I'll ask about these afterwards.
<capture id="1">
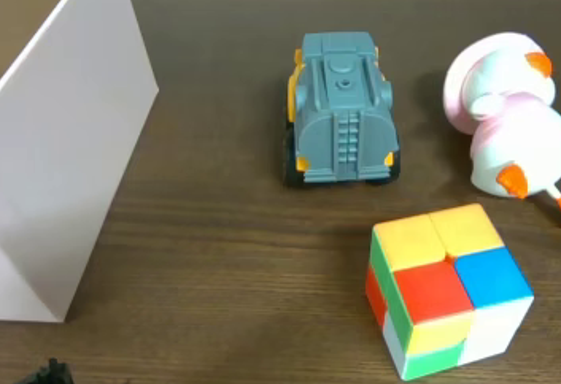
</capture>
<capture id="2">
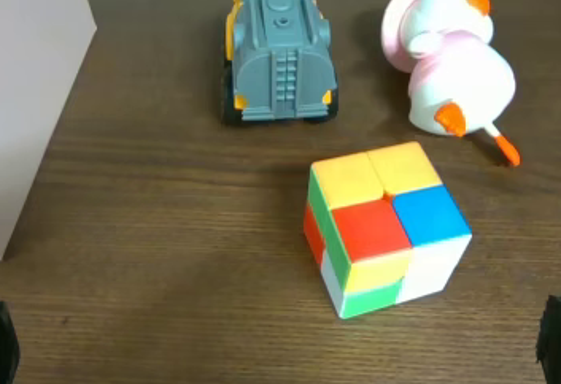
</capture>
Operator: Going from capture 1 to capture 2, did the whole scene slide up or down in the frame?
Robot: Up.
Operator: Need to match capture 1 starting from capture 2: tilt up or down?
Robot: Up.
